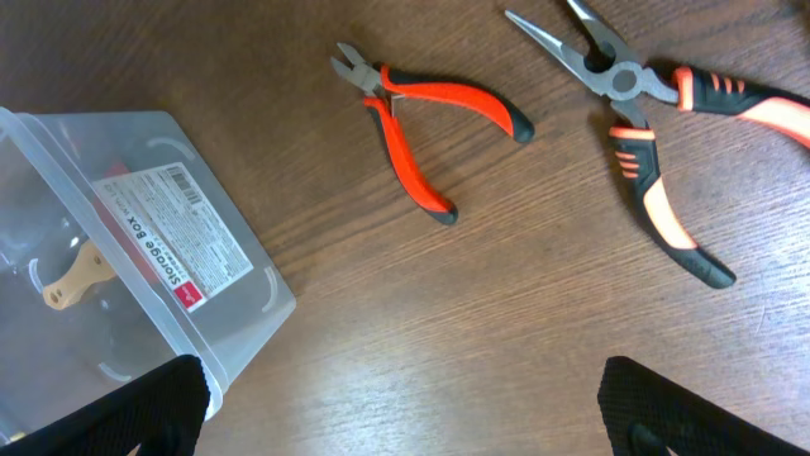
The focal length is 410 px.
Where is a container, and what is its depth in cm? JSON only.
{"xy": [142, 283], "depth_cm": 20.4}
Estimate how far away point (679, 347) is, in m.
0.225
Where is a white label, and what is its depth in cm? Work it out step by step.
Pixel: (156, 202)
Endpoints: (135, 172), (220, 291)
Apparent span = sqrt((220 - 135)**2 + (291 - 172)**2) = 146 px
True span ~ 8.2 cm
Depth = focal length * true span / apparent span = 410 * 8.2 / 146 = 23.0 cm
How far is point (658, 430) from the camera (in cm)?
7.5
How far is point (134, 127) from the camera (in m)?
0.246
